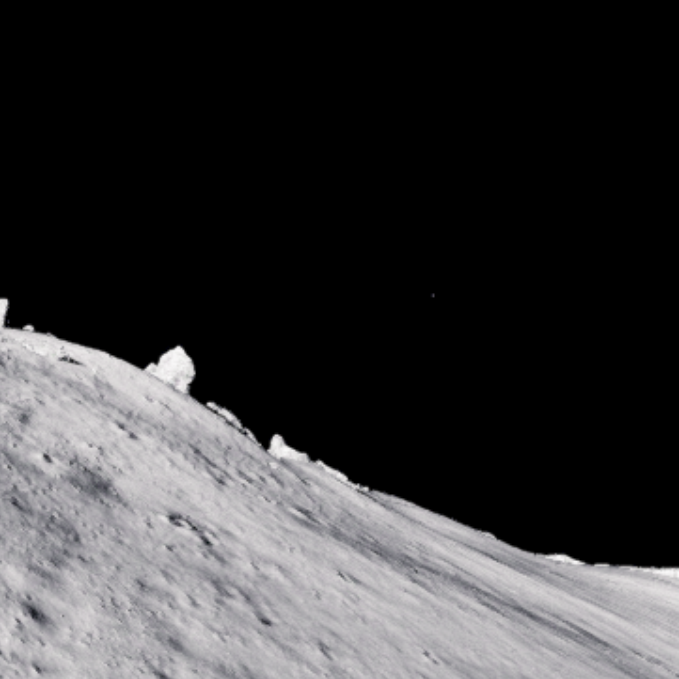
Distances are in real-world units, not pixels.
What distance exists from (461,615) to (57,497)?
46.4ft

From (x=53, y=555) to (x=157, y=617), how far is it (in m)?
2.60

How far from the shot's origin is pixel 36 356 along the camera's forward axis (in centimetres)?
3568

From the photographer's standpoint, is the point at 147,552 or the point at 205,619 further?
the point at 147,552

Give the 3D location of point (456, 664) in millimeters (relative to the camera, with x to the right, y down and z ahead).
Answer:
(2935, 8563, 15411)

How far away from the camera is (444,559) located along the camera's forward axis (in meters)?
32.5

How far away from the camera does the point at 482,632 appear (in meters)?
19.6

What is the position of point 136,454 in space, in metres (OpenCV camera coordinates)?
(-8.40, 4.87, 23.31)

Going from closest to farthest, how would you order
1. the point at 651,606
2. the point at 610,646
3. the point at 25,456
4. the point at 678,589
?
the point at 25,456 < the point at 610,646 < the point at 651,606 < the point at 678,589

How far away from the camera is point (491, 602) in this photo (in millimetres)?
25396

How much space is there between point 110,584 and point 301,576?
7.15m

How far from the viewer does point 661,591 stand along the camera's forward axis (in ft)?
192

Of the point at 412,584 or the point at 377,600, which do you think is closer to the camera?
the point at 377,600

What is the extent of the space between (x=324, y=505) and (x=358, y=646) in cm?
1978

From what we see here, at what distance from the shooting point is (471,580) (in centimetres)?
2897

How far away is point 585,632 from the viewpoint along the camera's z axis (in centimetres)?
2827

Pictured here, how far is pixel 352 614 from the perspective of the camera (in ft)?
51.5

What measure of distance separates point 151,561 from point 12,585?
4.10 metres

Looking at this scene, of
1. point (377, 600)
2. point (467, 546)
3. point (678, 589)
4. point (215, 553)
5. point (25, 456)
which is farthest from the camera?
point (678, 589)

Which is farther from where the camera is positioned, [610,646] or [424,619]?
[610,646]

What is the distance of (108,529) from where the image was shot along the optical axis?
1389 cm

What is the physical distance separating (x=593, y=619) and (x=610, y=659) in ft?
33.5

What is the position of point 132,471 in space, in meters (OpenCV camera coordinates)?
(-7.51, 4.88, 20.40)
